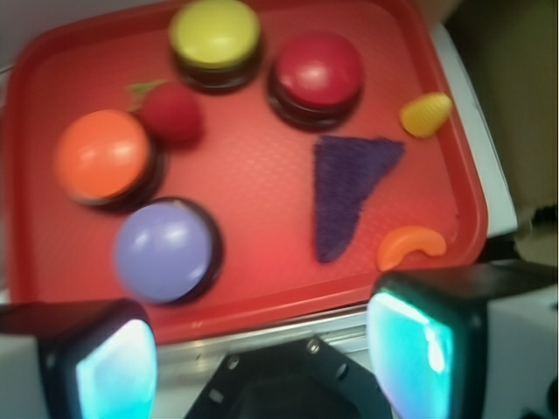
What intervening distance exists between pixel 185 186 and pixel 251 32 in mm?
140

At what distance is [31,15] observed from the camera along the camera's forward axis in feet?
0.814

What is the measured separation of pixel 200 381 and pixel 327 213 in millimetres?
164

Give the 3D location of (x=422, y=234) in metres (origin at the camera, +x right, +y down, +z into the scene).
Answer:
(0.128, 0.017, 0.232)

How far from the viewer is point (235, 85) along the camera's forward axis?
25.4cm

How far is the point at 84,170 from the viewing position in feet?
0.690

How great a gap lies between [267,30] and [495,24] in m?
0.212

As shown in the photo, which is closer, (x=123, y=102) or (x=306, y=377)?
(x=306, y=377)

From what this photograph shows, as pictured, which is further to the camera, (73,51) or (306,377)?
(73,51)

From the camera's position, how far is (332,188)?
23.0 cm

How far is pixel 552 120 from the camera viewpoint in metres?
0.208

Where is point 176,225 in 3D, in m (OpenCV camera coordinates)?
(-0.064, 0.009, 0.208)

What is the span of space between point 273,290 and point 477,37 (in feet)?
1.016

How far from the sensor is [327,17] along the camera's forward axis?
0.276 m

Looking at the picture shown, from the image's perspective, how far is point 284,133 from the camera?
0.254m

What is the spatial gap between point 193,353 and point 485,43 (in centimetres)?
38.3

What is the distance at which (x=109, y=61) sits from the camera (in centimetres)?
26.4

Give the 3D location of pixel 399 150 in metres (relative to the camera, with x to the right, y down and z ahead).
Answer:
(0.112, -0.053, 0.237)

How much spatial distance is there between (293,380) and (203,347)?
0.241ft

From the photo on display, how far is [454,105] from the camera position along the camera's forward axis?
0.248 meters

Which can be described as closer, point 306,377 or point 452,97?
point 306,377
